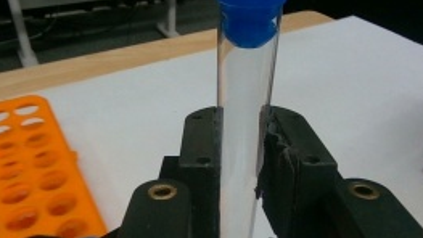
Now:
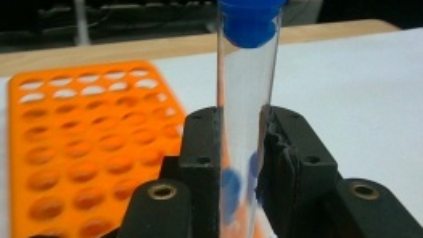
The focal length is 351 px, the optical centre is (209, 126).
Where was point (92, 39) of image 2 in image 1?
[37, 52]
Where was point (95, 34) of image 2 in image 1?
[41, 45]
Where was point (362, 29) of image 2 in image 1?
[295, 23]
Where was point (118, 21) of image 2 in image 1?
[64, 30]
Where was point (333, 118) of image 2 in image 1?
hidden
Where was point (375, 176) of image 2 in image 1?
hidden
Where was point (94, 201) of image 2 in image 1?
out of view
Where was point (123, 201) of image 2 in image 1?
out of view
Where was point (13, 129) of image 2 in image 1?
out of view
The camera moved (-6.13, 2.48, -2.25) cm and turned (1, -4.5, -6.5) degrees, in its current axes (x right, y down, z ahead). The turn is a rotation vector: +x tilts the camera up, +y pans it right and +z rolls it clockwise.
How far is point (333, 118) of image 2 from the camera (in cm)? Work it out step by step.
Same point in image 1: hidden, so can't triangulate
Estimated depth ≈ 38.3 cm
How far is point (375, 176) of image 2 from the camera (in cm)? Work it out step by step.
Same point in image 1: hidden, so can't triangulate
Estimated depth ≈ 31.6 cm
